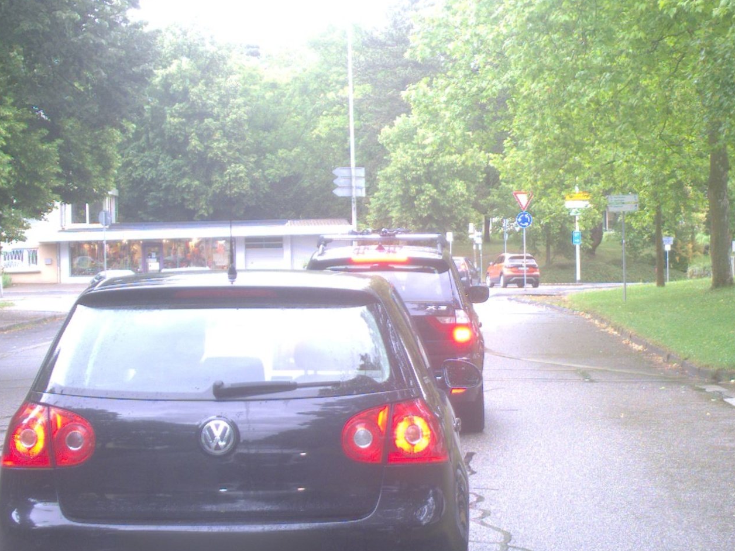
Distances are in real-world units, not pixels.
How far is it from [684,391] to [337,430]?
16989mm

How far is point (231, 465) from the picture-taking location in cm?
659

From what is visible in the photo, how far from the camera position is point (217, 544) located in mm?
6533

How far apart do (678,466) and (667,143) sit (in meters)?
40.5

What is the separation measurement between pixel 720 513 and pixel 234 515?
20.1ft

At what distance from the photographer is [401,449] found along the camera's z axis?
695 cm

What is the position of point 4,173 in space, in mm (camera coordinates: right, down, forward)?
(-9984, -2787, 55673)

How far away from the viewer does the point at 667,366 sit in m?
28.0

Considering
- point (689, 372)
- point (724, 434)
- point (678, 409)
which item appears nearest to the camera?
point (724, 434)

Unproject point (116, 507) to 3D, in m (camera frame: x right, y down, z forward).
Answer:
(-0.82, 0.75, 6.57)

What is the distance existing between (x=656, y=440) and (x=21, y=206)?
45899mm

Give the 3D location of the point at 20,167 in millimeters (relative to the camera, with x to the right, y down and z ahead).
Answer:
(-9560, -2952, 55718)

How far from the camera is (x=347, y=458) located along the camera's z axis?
21.1 ft

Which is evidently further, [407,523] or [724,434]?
[724,434]

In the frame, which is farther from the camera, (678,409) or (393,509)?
(678,409)

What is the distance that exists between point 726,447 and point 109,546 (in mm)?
10318

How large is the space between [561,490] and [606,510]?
1104 mm

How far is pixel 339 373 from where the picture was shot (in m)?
6.72

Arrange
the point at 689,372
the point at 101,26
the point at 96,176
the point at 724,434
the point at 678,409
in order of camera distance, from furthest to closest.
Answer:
the point at 96,176 > the point at 101,26 > the point at 689,372 > the point at 678,409 > the point at 724,434

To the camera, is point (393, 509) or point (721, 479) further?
point (721, 479)

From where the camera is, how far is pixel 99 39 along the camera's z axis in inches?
1170

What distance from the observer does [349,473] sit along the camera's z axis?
6.62 metres

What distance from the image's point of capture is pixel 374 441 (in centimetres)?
666
